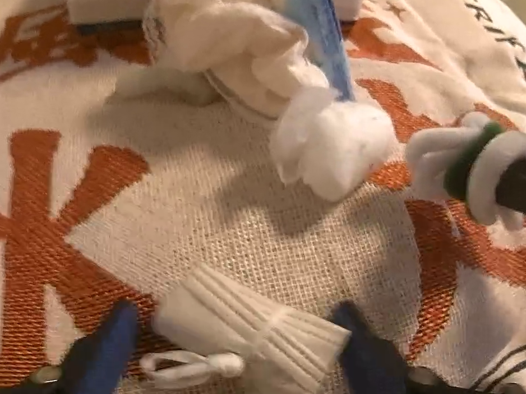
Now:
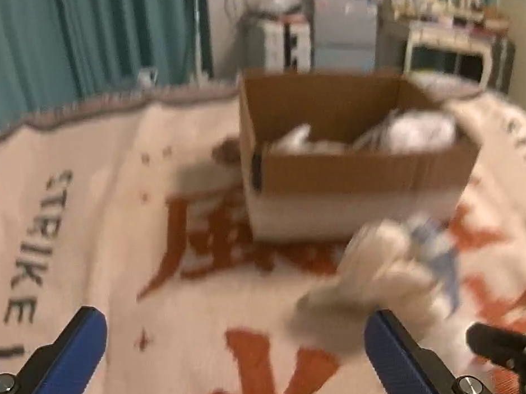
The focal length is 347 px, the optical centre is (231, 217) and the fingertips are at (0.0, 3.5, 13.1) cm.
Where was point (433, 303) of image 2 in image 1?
[295, 64]
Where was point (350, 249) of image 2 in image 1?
out of view
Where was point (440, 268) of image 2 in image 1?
[304, 17]
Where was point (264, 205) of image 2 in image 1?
out of view
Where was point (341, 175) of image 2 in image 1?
out of view
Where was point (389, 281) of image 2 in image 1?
[211, 22]
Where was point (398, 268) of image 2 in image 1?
[226, 5]
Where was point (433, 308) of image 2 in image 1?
[295, 71]
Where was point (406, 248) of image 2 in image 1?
out of view
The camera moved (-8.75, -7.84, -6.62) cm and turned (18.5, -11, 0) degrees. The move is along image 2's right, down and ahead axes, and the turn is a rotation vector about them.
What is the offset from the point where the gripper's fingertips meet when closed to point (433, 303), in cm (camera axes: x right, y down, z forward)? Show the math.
Match in image 1: (295, 64)
Lens distortion: too large to triangulate
Estimated depth ~ 20.6 cm
Right of the camera ~ 14.0 cm
Down from the camera ~ 5.9 cm
Offset = (right, down, depth) - fingertips = (14.0, 5.9, 20.6) - (0.0, 3.5, 13.1) = (14.0, 2.4, 7.5) cm
Between the fingers? no
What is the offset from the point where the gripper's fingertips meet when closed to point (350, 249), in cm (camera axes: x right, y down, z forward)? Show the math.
Match in image 1: out of view, so can't triangulate
Estimated depth ~ 23.0 cm
Right of the camera ~ 8.2 cm
Down from the camera ~ 2.2 cm
Offset = (right, down, depth) - fingertips = (8.2, 2.2, 23.0) - (0.0, 3.5, 13.1) = (8.2, -1.3, 9.9) cm
Between the fingers? no
